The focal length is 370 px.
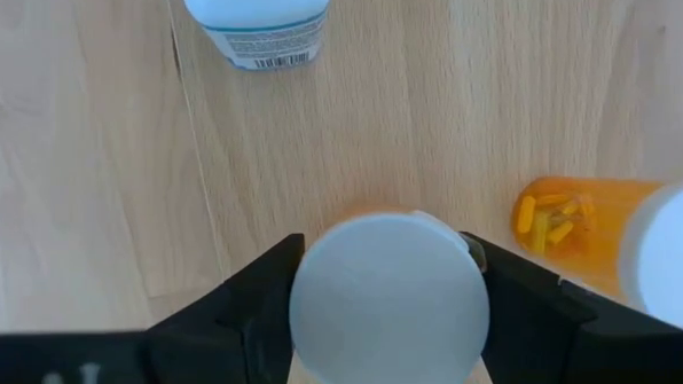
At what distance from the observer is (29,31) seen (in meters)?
0.175

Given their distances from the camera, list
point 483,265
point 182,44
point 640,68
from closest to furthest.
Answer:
point 483,265, point 182,44, point 640,68

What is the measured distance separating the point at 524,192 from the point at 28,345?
0.171m

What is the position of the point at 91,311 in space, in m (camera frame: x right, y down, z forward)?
(-0.131, 0.062, 0.193)

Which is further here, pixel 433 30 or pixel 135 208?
pixel 135 208

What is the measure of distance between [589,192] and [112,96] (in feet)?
0.706

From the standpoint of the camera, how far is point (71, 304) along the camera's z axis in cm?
19.2

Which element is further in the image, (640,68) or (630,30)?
(640,68)

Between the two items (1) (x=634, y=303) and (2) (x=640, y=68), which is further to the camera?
(2) (x=640, y=68)

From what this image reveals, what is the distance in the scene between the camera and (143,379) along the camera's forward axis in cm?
3.6

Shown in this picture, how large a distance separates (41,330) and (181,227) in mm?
90

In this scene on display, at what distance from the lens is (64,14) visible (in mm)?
176

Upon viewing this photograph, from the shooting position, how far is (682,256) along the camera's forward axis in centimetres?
10.1

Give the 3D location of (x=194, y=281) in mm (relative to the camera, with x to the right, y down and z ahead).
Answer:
(-78, 48, 198)

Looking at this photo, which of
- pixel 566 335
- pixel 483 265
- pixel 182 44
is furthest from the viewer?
pixel 182 44

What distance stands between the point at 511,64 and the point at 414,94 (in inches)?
1.76

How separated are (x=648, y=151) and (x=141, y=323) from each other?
30.5 centimetres

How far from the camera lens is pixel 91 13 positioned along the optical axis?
0.581ft

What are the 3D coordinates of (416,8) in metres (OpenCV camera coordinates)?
(0.031, -0.075, 0.149)

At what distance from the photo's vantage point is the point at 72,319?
19.3cm

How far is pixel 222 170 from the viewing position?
14.9 cm

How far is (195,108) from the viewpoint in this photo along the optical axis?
0.476 feet

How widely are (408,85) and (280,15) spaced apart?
0.077 m
